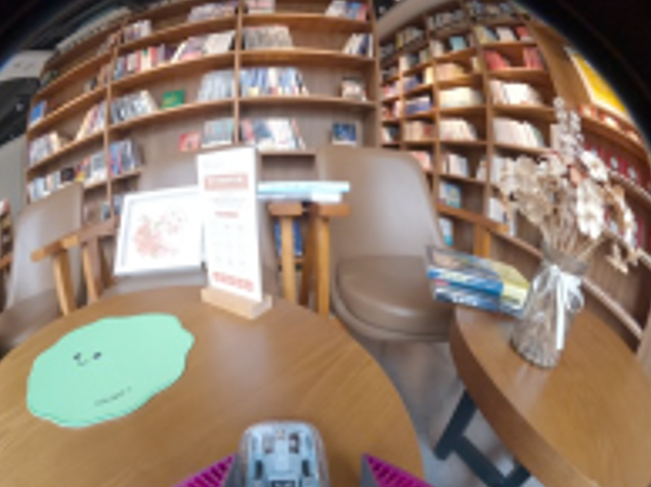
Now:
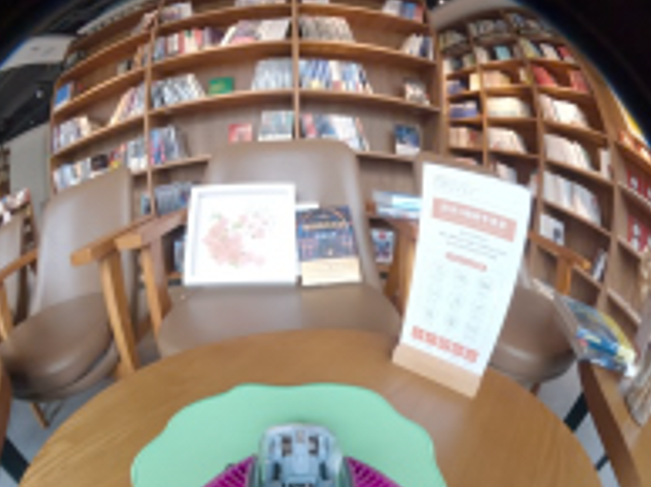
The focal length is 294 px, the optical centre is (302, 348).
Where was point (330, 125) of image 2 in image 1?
[267, 129]
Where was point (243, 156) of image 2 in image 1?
[168, 165]
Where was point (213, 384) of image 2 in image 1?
[89, 320]
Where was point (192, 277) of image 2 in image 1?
[122, 267]
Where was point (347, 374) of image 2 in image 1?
[166, 308]
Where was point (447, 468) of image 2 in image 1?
[196, 358]
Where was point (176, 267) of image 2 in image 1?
hidden
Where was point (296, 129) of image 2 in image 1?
[236, 135]
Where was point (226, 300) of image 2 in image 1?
[143, 283]
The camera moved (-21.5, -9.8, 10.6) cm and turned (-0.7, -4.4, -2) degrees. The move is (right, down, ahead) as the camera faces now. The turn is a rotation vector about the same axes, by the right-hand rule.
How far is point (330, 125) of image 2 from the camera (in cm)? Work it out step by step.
Same point in image 1: (267, 129)
Lens distortion: too large to triangulate
Estimated depth ≈ 129.2 cm
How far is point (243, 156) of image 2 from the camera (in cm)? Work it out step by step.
Same point in image 1: (168, 165)
Lens distortion: too large to triangulate
Estimated depth ≈ 74.0 cm
